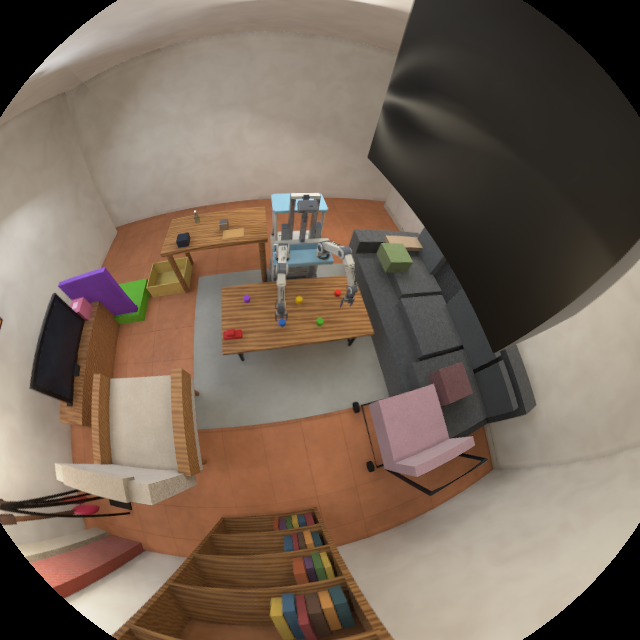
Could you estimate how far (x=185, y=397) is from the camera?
1464mm

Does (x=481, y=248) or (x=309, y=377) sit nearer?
(x=481, y=248)

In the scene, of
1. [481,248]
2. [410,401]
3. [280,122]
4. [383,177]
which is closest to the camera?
[481,248]

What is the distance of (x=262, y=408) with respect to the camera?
2.08 m

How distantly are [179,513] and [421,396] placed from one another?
2.62m

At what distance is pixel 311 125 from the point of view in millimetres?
2614

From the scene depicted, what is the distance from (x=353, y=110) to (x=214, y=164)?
93.12 inches

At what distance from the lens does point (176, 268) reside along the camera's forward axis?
2.15 metres

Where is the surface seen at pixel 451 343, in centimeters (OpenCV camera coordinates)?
(139.3, 24.9, 213.5)

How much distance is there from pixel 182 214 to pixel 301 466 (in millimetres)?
4270

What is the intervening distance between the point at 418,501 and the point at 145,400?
2.87 meters

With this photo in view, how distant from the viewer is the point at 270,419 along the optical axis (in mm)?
2038

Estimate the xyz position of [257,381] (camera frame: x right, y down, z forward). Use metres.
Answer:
(-0.634, 0.623, 2.199)

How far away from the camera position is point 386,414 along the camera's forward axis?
1.60 m

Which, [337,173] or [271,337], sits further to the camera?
[337,173]

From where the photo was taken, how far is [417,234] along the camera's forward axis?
9.247 ft

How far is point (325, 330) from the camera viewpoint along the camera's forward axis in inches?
82.73

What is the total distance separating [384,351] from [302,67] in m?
3.90

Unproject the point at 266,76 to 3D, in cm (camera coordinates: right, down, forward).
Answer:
(-72.3, -328.9, 174.8)

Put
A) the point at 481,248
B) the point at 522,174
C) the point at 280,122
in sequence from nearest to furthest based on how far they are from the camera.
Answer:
the point at 522,174, the point at 481,248, the point at 280,122

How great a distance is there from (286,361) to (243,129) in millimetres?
3373

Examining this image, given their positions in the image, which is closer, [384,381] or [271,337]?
[271,337]

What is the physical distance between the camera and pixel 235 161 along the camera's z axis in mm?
2892
